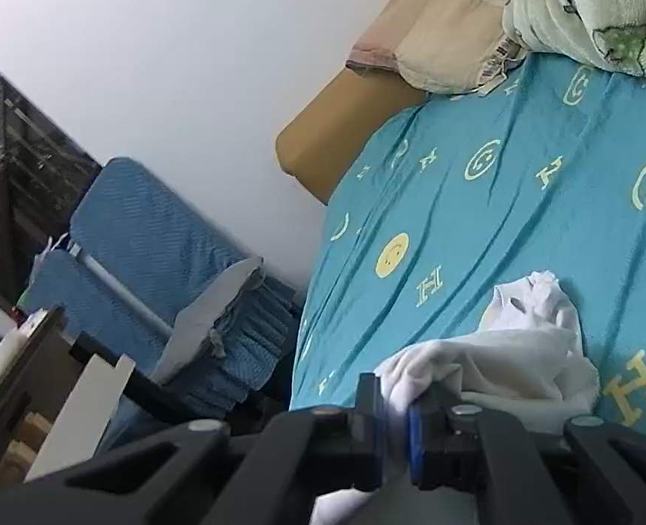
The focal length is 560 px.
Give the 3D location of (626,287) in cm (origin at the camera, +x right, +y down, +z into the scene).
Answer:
(24.2, 2.1, 40.0)

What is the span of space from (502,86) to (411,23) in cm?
29.3

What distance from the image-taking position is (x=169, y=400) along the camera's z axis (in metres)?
1.130

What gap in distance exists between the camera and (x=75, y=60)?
1482 millimetres

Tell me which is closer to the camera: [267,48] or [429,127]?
[429,127]

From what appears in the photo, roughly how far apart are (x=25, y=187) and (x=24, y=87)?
0.429 meters

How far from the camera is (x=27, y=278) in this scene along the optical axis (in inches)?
78.28

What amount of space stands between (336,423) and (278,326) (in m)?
1.439

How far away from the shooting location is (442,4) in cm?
107.6

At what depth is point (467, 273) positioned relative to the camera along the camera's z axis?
61.3cm

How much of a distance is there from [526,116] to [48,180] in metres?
1.650

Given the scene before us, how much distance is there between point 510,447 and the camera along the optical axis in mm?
81

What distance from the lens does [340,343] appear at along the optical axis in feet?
2.518

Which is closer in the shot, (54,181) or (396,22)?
(396,22)

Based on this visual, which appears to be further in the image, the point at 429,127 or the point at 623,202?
the point at 429,127

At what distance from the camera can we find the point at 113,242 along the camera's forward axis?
169.6 centimetres

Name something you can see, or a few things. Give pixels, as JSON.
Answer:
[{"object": "garment", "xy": [529, 350]}]

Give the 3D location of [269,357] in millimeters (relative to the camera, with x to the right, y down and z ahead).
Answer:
(-139, 239, 1397)
